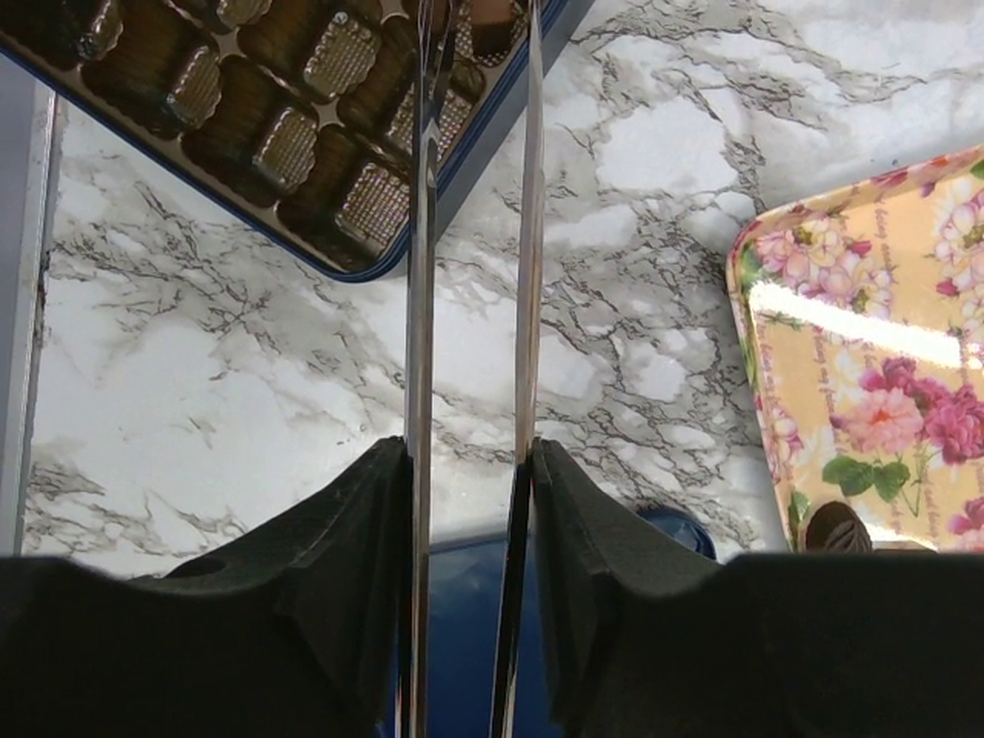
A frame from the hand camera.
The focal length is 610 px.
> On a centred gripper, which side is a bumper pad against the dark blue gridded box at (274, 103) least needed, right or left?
Right.
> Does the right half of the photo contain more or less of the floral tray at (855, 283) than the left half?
More.
